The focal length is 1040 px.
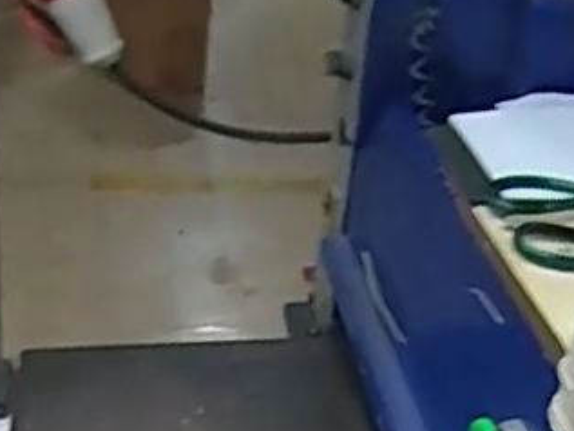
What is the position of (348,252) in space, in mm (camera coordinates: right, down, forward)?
(60, 36, 1009)

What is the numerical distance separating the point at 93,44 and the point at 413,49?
351 millimetres

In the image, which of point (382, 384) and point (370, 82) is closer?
point (382, 384)

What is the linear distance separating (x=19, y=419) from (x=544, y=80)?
0.606 metres

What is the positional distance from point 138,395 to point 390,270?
0.894 feet

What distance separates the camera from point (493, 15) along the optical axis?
97.6 cm

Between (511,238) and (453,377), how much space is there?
4.90 inches

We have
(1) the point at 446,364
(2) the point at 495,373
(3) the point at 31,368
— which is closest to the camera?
(2) the point at 495,373

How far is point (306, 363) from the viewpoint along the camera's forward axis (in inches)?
42.67

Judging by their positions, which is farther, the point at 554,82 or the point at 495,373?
the point at 554,82

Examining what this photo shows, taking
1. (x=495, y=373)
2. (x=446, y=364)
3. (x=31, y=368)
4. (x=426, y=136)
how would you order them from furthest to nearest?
(x=31, y=368) > (x=426, y=136) > (x=446, y=364) > (x=495, y=373)

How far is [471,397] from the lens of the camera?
72.6 cm

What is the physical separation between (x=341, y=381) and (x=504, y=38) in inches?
14.82

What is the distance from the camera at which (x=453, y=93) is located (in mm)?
986

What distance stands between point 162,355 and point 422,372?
0.344 meters

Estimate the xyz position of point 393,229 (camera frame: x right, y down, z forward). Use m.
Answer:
(0.096, 0.012, 0.925)

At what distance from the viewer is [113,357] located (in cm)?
105.2

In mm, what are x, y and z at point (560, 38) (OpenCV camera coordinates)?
(263, -170, 985)

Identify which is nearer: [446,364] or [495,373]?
[495,373]

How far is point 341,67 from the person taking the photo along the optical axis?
1044 mm

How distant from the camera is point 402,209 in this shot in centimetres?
92.2

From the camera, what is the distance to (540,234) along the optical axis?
2.262ft

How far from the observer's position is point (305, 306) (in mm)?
1180
